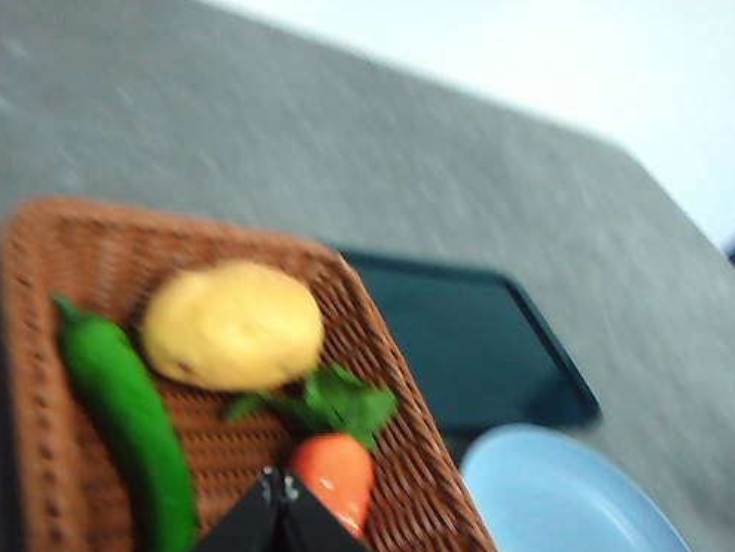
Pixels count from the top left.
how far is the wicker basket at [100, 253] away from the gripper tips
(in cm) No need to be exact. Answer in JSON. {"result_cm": 24}
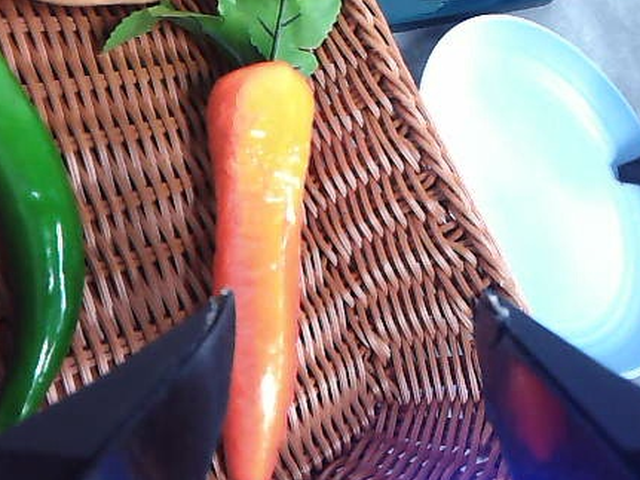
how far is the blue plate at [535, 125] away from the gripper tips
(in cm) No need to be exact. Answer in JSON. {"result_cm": 30}
